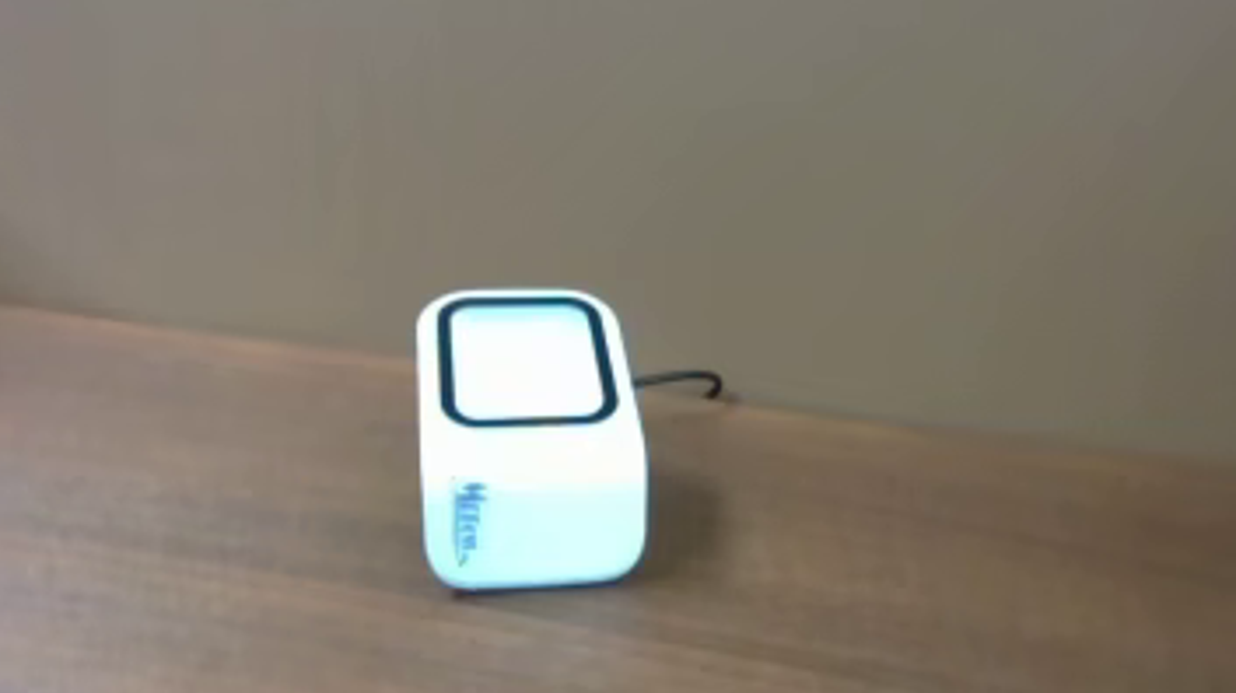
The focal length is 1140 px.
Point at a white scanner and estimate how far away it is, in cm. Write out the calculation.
Position in the image: (533, 439)
Edge pixels: (423, 443), (644, 434)
Size in pixels = sqrt((644 - 423)**2 + (443 - 434)**2) = 221 px
Actual size ~ 8.7 cm
Distance from the camera = focal length * actual size / size in pixels = 1140 * 8.7 / 221 = 44.9 cm
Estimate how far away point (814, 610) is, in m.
0.46
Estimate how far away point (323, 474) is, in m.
0.54
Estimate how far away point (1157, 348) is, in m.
0.59
